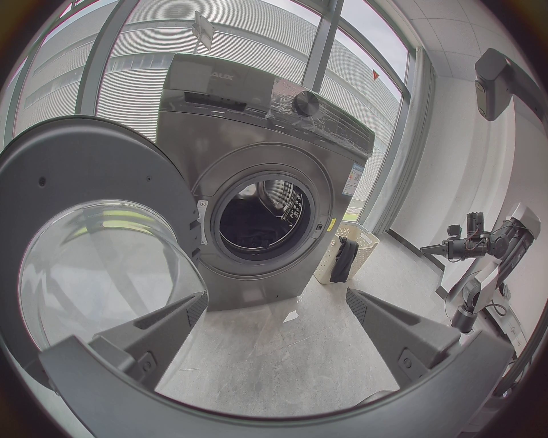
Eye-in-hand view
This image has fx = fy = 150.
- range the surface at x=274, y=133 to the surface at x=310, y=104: 10.6 cm
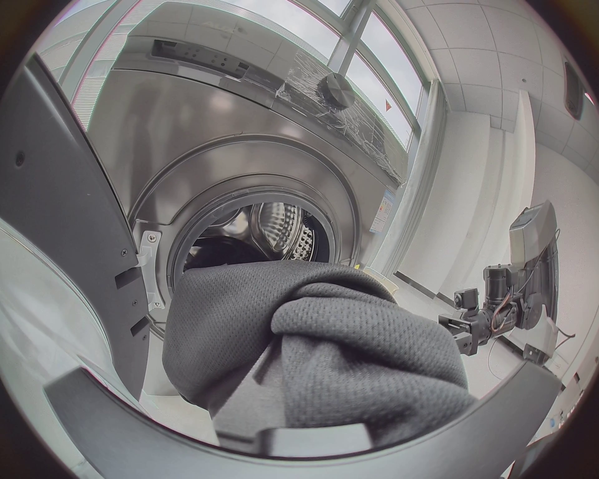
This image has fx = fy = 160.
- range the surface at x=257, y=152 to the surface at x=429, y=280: 258.5 cm
